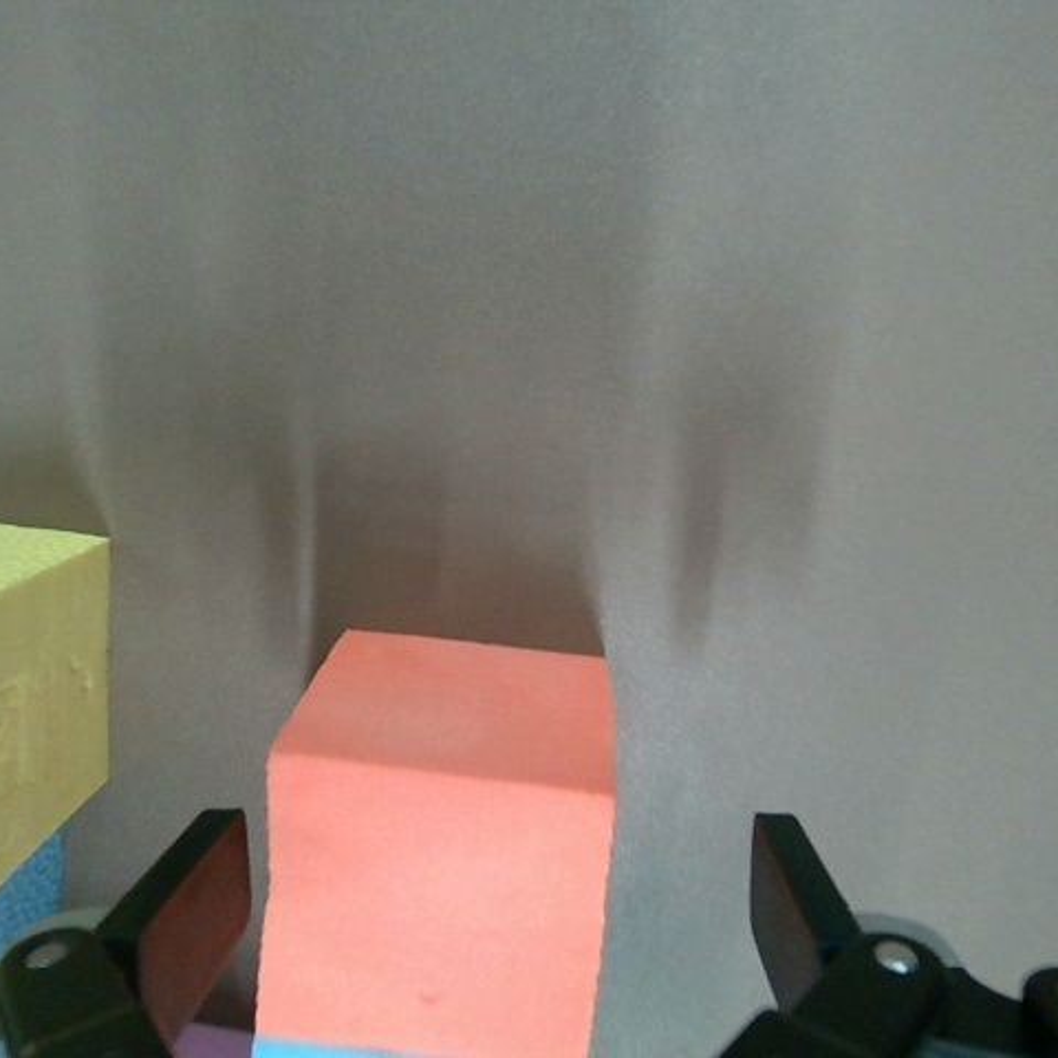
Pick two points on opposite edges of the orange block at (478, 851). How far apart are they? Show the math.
True size ≈ 5.5 cm
Edges: (272, 833), (608, 863)
Size in pixels = √((608 − 272)² + (863 − 833)²) = 337 px
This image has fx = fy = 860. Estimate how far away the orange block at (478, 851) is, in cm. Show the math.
Depth = focal length × true size / size in pixels = 860 × 5.5 / 337 = 14.0 cm
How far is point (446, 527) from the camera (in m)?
0.193
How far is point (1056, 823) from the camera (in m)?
0.211
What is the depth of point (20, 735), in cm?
16.8
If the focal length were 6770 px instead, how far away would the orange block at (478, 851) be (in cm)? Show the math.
Depth = focal length × true size / size in pixels = 6770 × 5.5 / 337 = 110.5 cm
